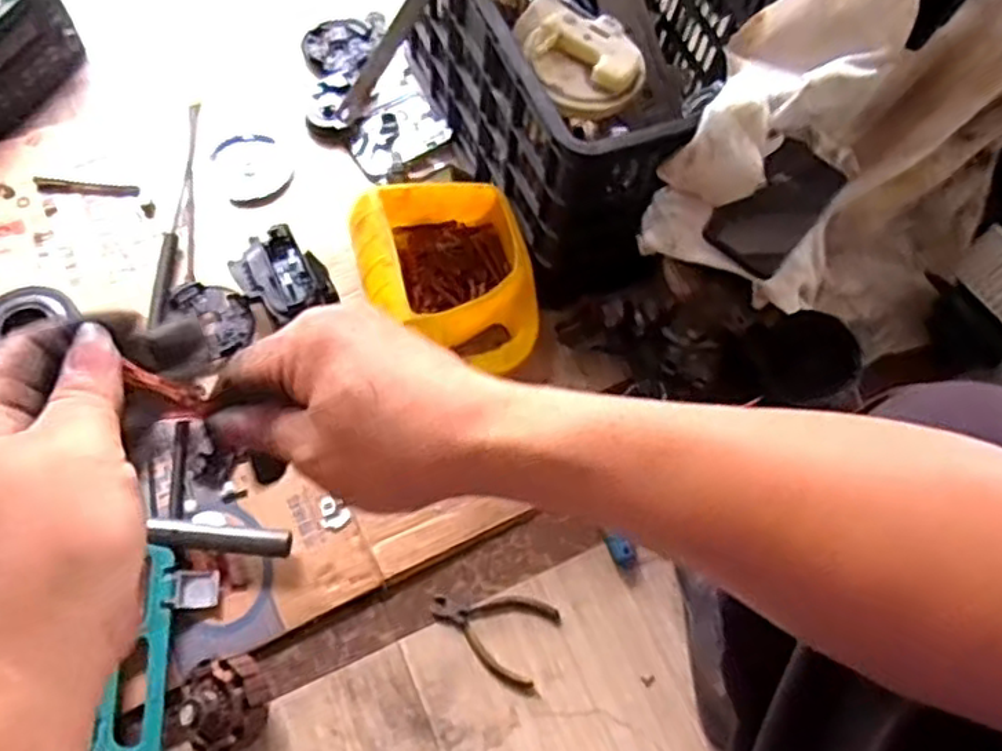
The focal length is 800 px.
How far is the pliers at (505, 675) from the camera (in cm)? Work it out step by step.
Opposite edges: (431, 614), (560, 614)
Physical size parallel to the image plane ≈ 12.5 cm
Apparent size = 560 - 431 = 129 px
Depth = focal length · physical size / apparent size = 800 · 12.5 / 129 = 77.5 cm
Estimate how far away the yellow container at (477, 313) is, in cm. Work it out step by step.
Opposite edges: (484, 183), (485, 372)
Physical size parallel to the image plane ≈ 20.7 cm
Apparent size = √((485 - 484)² + (372 - 183)²) = 189 px
Depth = focal length · physical size / apparent size = 800 · 20.7 / 189 = 87.6 cm
